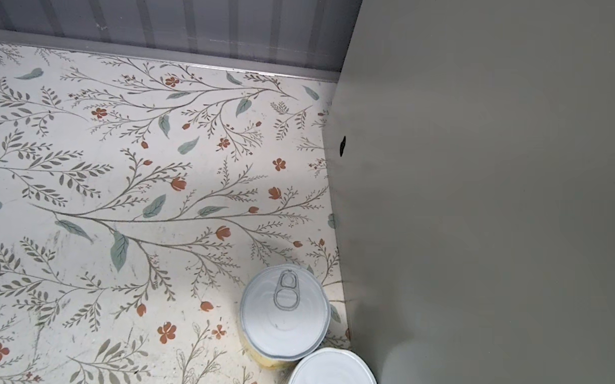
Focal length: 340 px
| nearest pick (the spot at pixel x=478, y=30, the spot at pixel x=521, y=39) | The spot at pixel x=521, y=39 |
| the spot at pixel x=531, y=328 camera depth | 124 millimetres |
| the spot at pixel x=449, y=150 depth (from camera) | 181 millimetres |
| farther target (the spot at pixel x=11, y=335, the spot at pixel x=493, y=122) | The spot at pixel x=11, y=335 |
| the spot at pixel x=521, y=39 / the spot at pixel x=11, y=335 distance | 399 millimetres |
| depth at the spot at pixel x=476, y=86 | 163 millimetres |
